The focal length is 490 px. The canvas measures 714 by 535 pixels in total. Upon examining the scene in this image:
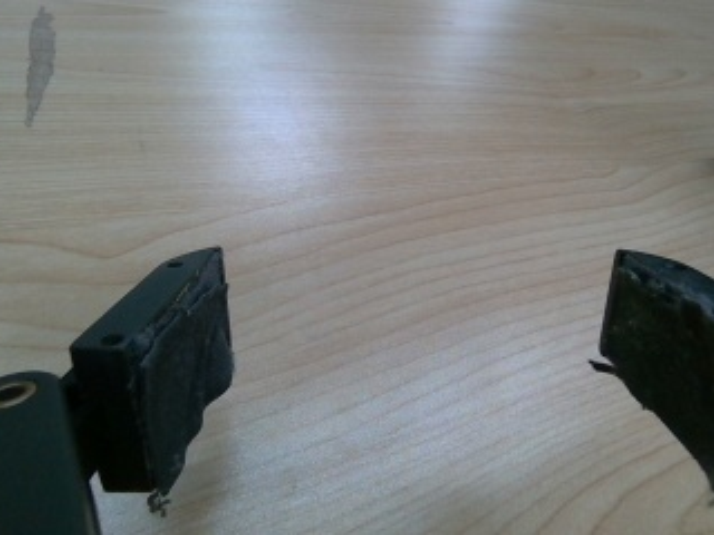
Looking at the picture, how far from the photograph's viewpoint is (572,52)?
1.042 feet

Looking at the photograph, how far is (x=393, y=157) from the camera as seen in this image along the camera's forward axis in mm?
199

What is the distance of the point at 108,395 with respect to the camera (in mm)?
65

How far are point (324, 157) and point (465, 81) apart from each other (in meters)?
0.113

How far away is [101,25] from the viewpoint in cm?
22.0

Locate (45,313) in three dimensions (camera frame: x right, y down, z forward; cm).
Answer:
(-7.9, 1.2, 12.5)

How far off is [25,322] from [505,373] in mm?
129

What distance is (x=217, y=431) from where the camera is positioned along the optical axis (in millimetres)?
114

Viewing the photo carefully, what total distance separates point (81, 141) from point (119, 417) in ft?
0.448

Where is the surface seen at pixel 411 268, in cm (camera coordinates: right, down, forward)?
(1.8, 0.0, 16.0)

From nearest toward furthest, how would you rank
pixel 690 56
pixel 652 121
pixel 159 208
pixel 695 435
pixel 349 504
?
pixel 695 435 → pixel 349 504 → pixel 159 208 → pixel 652 121 → pixel 690 56

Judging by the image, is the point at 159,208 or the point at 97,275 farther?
the point at 159,208

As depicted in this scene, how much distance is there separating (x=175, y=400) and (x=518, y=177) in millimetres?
176

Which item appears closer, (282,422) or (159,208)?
(282,422)

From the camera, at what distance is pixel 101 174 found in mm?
160

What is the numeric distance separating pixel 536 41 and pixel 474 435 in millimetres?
288

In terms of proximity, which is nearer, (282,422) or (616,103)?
(282,422)

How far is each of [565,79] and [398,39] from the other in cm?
10.4

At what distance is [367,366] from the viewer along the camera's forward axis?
133 millimetres

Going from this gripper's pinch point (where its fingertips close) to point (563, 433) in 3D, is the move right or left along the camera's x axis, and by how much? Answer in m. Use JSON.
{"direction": "right", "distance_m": 0.044}

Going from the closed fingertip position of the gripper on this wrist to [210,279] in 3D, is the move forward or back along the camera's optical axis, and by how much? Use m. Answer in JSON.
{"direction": "back", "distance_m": 0.025}

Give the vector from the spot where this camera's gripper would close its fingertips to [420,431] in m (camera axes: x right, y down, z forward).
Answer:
(0.004, 0.035, 0.011)

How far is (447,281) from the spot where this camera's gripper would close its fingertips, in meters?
0.050

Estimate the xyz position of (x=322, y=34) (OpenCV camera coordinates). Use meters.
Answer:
(-0.018, -0.125, 0.259)

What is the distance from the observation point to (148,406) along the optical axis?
6.6 centimetres

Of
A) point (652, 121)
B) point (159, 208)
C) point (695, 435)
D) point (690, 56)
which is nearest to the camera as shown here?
point (695, 435)

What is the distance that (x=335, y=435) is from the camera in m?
0.119
